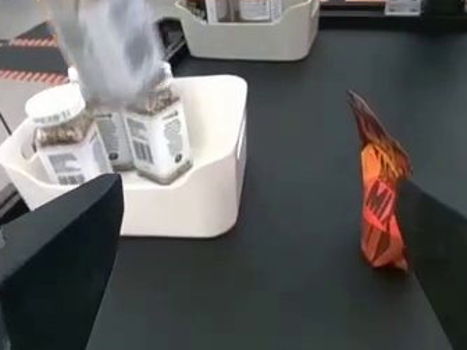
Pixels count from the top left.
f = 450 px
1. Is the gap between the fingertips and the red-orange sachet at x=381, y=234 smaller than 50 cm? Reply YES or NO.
YES
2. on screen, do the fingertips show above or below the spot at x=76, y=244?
above
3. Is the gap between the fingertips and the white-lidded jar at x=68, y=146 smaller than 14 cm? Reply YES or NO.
NO
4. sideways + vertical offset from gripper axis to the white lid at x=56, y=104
left 13.7 cm and down 5.3 cm
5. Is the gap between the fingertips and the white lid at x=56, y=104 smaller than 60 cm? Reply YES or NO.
YES
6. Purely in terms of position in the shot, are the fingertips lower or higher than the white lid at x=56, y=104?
lower
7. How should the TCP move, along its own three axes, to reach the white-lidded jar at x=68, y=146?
left 12.9 cm, down 8.5 cm and forward 23.4 cm
